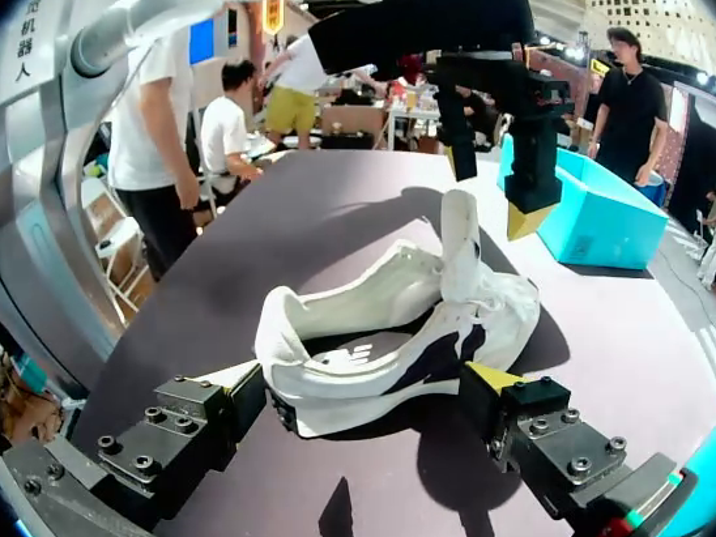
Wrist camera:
Which one's further back, the spot at (290, 429) or the spot at (525, 358)?
Answer: The spot at (525, 358)
Camera-wise, the spot at (480, 467) or the spot at (438, 224), which is closer?
Answer: The spot at (480, 467)
distance from camera to the shoe @ (386, 339)? In centimetres, please.
Answer: Approx. 23.5 centimetres
Tell me the distance between the camera and the spot at (271, 442). In centimetres, please.
Answer: Approx. 19.1 centimetres
Camera distance of the spot at (444, 157)? In centimetres, please.
Answer: Approx. 83.2 centimetres
At what distance from the camera does the spot at (233, 139) appear? In centimetres, please.
Answer: Approx. 126.9 centimetres
Distance between the shoe @ (386, 339) and the spot at (438, 224) please
In centimetres, please.
Answer: Approx. 30.0 centimetres
how far apart the spot at (271, 442) and the spot at (290, 429)
In centimetres, please.
Answer: Approx. 2.2 centimetres
